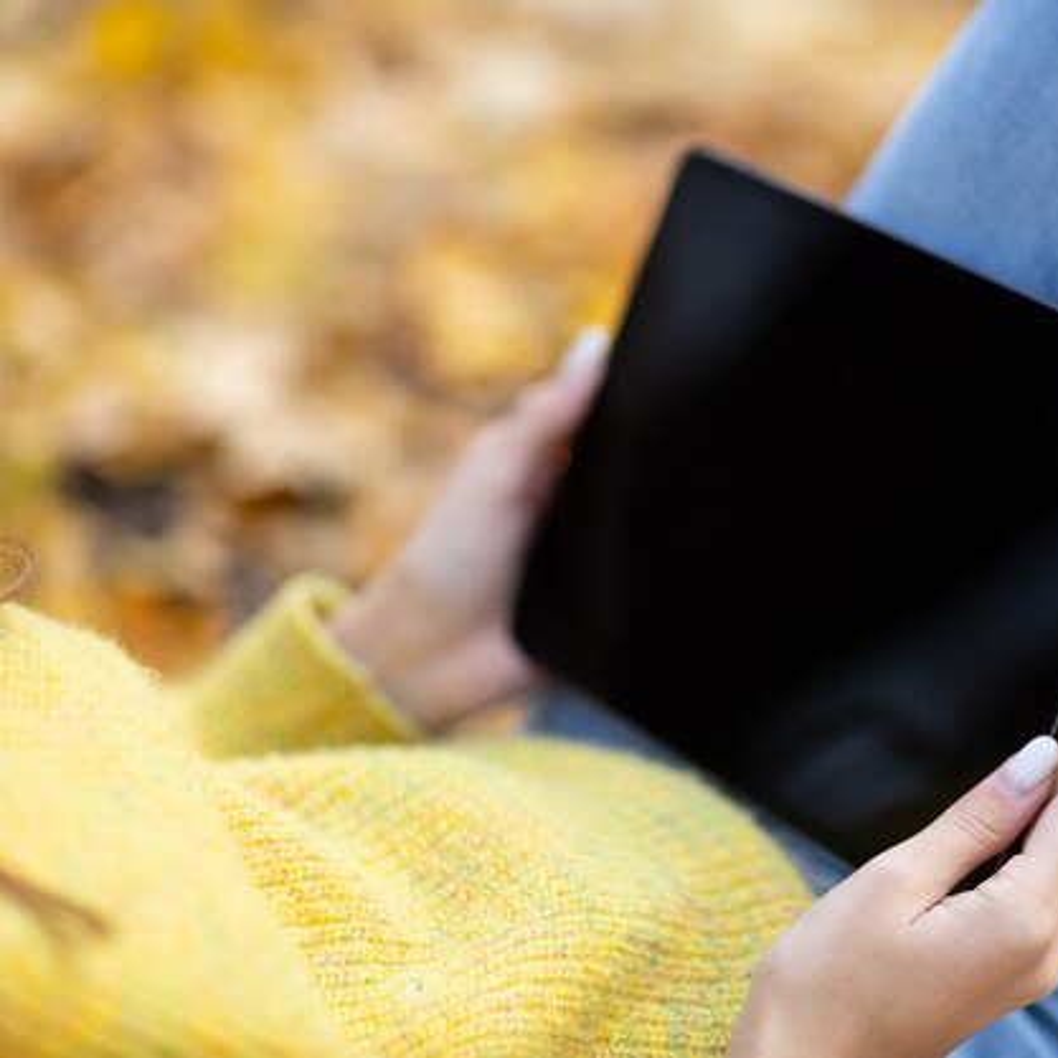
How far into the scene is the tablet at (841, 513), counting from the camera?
0.811 m
